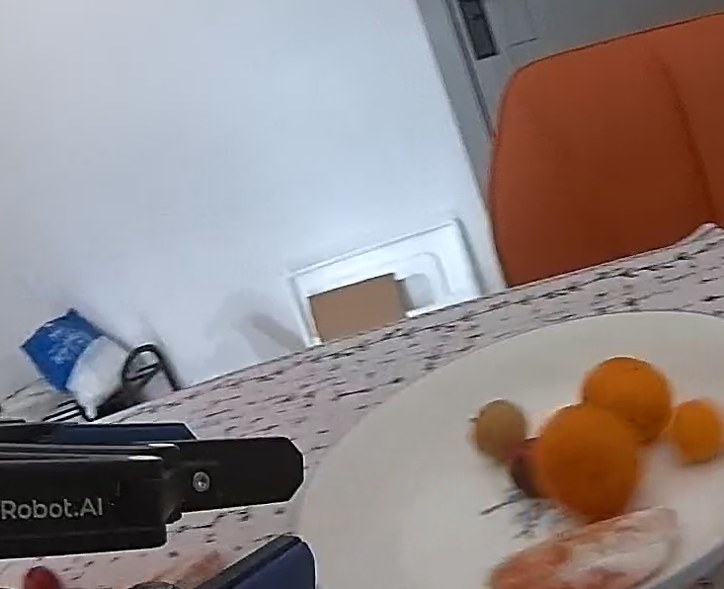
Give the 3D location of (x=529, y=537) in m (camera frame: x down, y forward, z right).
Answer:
(0.093, 0.267, 0.062)

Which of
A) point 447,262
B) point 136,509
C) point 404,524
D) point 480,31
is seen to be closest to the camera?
point 136,509

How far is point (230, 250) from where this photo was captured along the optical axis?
1.958 m

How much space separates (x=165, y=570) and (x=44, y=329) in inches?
72.50

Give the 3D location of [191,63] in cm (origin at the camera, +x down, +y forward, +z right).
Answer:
(-58.9, 181.3, -46.1)

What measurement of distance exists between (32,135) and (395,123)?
109.1 centimetres

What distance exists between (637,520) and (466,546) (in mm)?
81

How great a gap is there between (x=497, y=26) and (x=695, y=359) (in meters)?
1.461

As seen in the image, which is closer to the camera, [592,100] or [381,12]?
[592,100]

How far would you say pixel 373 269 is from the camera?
1846 mm

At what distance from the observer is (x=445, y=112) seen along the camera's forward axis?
1701mm

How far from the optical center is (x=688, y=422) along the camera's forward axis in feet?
0.845

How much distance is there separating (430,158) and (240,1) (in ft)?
2.062

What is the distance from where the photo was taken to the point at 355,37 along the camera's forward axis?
169.4 cm

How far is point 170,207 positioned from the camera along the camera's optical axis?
1963 mm

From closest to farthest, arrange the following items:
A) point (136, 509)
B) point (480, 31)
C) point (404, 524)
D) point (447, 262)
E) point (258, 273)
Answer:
point (136, 509)
point (404, 524)
point (480, 31)
point (447, 262)
point (258, 273)

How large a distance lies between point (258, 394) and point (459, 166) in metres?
1.279

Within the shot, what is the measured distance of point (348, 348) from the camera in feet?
1.855

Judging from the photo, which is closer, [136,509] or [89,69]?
[136,509]

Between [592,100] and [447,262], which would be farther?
[447,262]

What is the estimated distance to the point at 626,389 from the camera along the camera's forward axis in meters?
0.280

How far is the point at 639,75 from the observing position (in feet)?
2.454

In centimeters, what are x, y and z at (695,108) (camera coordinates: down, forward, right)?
(-21.3, 73.3, 35.4)
